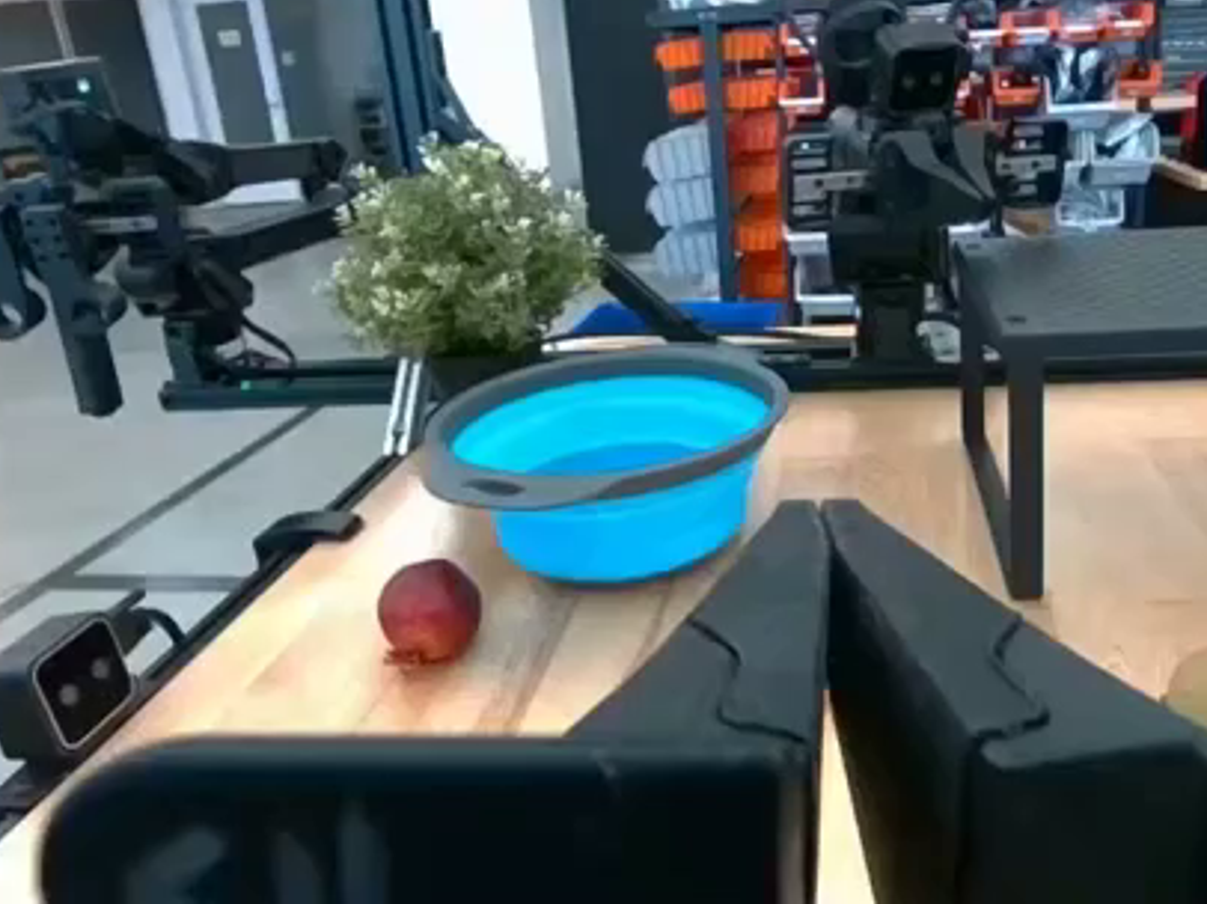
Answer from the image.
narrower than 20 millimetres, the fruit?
No.
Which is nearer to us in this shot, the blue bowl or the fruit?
The fruit.
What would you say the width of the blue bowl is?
164 millimetres
